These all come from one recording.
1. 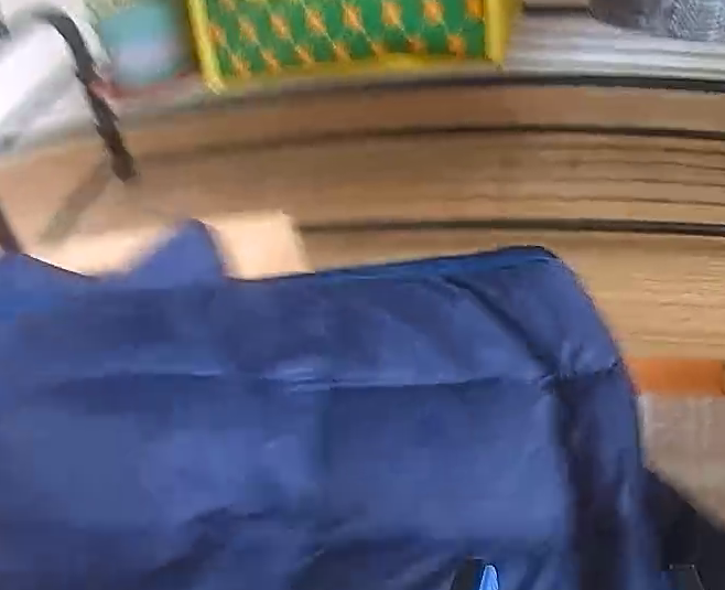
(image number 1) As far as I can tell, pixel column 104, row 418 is 25cm from the camera.
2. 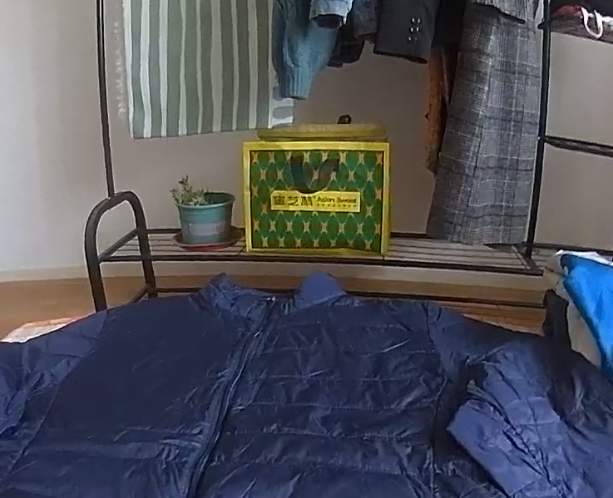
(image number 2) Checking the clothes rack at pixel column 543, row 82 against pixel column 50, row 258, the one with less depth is the clothes rack at pixel column 543, row 82.
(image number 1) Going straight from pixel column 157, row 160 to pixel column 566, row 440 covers 107cm.
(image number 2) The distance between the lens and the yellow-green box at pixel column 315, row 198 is 117cm.
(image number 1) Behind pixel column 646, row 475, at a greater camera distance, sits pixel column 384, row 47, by 49cm.
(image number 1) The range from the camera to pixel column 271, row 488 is 21cm.
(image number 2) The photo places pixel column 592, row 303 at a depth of 49cm.
